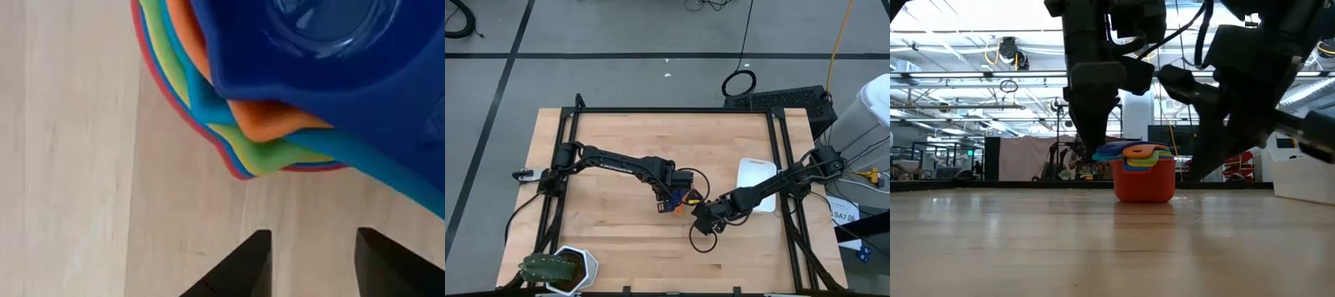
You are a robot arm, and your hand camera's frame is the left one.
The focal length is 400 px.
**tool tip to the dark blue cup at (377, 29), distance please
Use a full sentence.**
The gap from the gripper tips to the dark blue cup at (377, 29) is around 6.0 centimeters.

